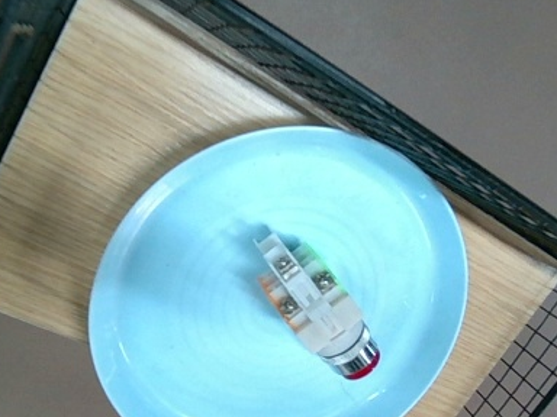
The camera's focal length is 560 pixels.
[request] For a two-finger grasp, how wide is the button located at (x=315, y=309)? (in millimeters) A rough figure will do.
[reply] Best guess: 28 millimeters.
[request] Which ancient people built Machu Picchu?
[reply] The Inca.
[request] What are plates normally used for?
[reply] Serving and eating food.
[request] What's the real length of the button located at (x=315, y=309), longest dimension? (in millimeters) A rough figure will do.
[reply] 82 millimeters.
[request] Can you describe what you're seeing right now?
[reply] I see a push-button switch with a red end lying on a light blue plate, which sits on a wood-grain surface next to black mesh.
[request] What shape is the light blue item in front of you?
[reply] It is round, with a slightly raised rim.
